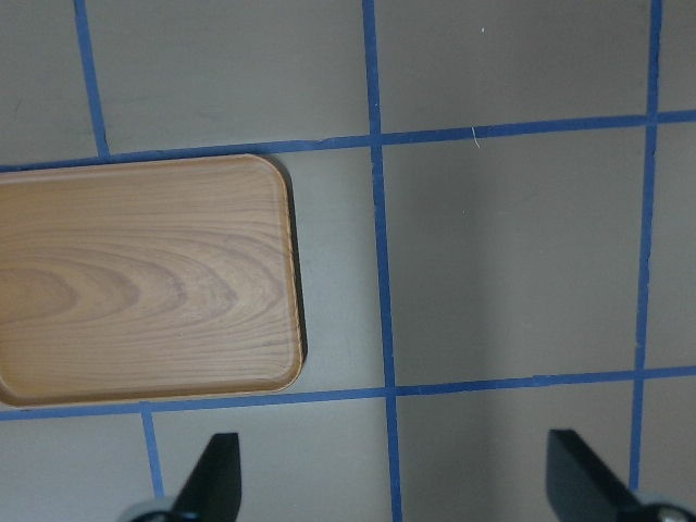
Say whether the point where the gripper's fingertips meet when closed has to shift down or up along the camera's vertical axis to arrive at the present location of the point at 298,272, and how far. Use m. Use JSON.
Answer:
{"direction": "up", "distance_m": 0.047}

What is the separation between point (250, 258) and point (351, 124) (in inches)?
5.97

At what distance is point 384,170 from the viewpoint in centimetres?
45.0

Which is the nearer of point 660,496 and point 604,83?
point 604,83

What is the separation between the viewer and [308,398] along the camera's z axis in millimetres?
494

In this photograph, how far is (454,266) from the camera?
0.467 m

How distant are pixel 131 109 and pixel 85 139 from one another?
0.165 feet

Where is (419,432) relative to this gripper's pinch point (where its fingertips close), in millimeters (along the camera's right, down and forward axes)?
(54, 113, 341)

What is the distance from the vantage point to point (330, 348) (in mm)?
484

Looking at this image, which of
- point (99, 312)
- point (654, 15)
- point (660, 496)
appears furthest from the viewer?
point (660, 496)

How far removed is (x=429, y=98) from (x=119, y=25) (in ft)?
0.891

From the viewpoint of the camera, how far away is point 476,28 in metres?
0.425

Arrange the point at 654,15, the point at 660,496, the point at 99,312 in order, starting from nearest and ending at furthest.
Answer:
1. the point at 654,15
2. the point at 99,312
3. the point at 660,496

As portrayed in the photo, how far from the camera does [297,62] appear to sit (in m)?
0.432

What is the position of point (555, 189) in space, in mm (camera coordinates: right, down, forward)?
(182, -63, 452)

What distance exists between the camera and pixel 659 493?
0.514 metres

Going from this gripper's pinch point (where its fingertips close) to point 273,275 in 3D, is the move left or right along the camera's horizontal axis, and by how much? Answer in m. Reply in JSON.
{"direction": "left", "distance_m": 0.086}

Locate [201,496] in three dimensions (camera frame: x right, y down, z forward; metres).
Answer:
(-0.034, 0.053, 0.113)

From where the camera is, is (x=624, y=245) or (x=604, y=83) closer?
(x=604, y=83)

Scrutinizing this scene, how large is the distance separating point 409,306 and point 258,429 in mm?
195

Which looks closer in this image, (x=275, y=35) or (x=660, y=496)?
(x=275, y=35)

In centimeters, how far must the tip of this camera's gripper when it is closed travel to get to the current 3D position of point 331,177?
32.1

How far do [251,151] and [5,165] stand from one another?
223 millimetres

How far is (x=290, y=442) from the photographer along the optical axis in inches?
19.86

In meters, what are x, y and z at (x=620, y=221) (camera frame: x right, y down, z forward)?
(0.244, -0.035, 0.457)

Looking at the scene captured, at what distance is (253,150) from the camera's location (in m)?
0.447

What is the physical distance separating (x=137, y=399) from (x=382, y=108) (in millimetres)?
364
